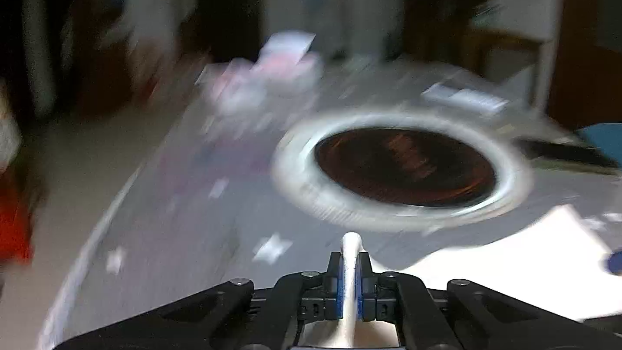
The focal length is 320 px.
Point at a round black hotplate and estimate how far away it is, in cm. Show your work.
Pixel: (408, 167)
Opposite edges: (315, 159), (494, 173)
Size in the image = sqrt((494 - 315)**2 + (173 - 159)**2) = 180 px
Real size ~ 21.5 cm
Distance from the camera = focal length * real size / size in the image = 320 * 21.5 / 180 = 38.2 cm
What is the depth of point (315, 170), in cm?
35.6
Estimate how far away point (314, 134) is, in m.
0.443
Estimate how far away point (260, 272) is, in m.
0.218
